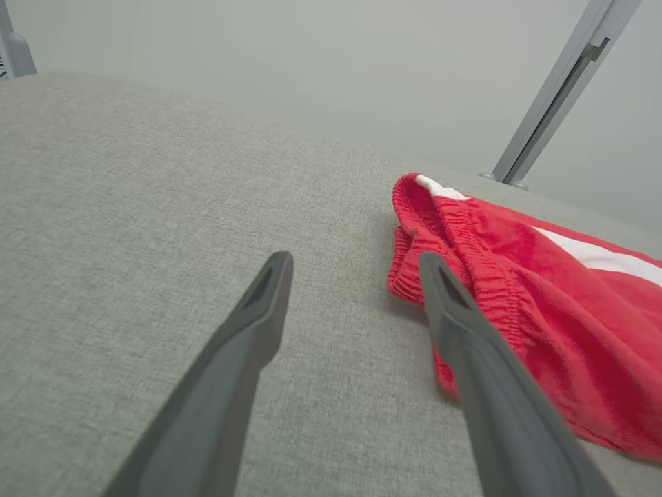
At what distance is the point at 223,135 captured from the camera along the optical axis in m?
0.297

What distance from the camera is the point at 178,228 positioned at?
20.7cm

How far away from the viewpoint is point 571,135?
545mm

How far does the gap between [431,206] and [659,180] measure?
0.649 metres

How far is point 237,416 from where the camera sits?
2.78 inches

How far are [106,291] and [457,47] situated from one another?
56.1 cm

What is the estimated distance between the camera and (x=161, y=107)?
1.054 ft

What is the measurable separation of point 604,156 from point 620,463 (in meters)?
0.608

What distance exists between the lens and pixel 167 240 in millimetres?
199

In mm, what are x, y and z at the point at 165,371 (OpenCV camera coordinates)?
(-68, 51, 149)

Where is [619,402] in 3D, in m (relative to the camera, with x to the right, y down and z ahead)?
(0.133, 0.071, 0.140)

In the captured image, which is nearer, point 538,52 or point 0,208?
point 0,208

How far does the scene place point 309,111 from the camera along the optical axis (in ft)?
2.059

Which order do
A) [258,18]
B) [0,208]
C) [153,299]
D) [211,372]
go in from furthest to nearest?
[258,18] > [0,208] > [153,299] > [211,372]

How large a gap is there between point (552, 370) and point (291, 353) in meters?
0.122

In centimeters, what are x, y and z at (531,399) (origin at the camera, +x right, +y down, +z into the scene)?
(3.7, 2.8, 5.9)

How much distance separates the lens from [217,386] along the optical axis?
0.069 m

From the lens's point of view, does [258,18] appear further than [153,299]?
Yes

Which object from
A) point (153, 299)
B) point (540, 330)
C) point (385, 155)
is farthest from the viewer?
point (385, 155)

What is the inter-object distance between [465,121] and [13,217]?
0.596 m

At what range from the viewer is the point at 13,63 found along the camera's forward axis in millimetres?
745

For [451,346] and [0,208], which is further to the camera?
[0,208]

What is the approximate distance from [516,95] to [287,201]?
0.497 metres
